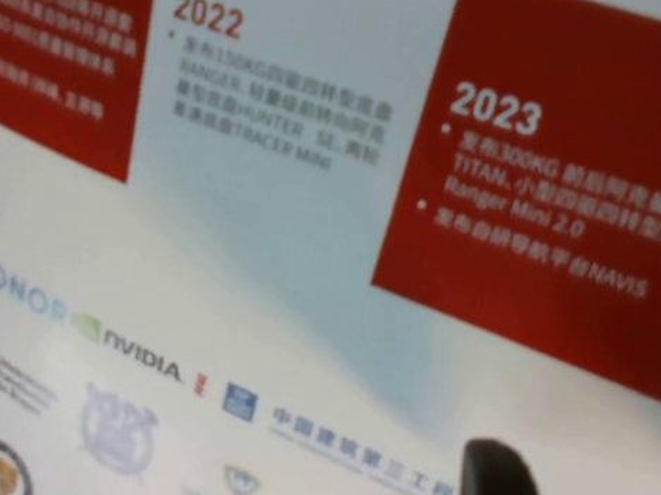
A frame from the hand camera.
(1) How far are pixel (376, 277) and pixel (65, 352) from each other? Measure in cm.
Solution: Roughly 6.7 centimetres.
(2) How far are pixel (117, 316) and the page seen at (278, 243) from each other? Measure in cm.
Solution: Roughly 3.7 centimetres.
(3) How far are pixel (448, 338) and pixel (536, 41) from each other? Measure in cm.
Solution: Roughly 4.3 centimetres.
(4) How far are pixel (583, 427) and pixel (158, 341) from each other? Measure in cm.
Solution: Roughly 7.2 centimetres.
